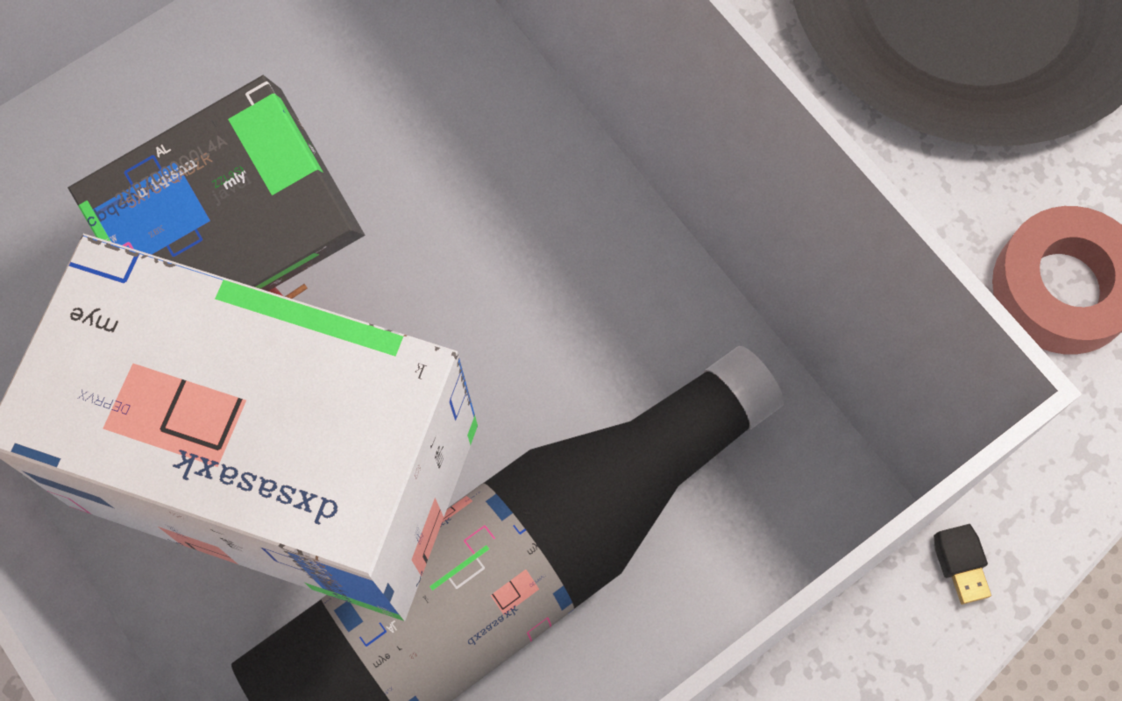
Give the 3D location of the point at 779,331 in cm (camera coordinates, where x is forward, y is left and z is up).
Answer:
(62.0, -9.3, 0.8)

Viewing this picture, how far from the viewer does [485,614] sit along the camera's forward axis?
531 millimetres

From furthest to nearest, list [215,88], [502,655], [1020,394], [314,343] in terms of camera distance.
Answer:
[215,88]
[502,655]
[1020,394]
[314,343]

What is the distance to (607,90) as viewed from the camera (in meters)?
0.623

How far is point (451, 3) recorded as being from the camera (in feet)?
2.223

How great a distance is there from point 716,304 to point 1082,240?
0.159 metres

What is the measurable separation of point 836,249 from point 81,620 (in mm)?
300

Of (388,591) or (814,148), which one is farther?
(814,148)

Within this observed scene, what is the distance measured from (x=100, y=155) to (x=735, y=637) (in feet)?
1.142

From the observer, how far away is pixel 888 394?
56.0 cm

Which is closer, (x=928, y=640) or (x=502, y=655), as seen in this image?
(x=502, y=655)

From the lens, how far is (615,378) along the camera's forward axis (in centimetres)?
61.9

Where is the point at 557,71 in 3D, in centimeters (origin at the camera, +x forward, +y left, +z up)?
(66.4, 0.2, 12.7)

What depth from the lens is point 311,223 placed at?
1.682 ft

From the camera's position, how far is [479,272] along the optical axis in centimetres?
63.4

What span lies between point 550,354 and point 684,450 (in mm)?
87

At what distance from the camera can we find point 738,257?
0.609 metres

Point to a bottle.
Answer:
(515, 553)
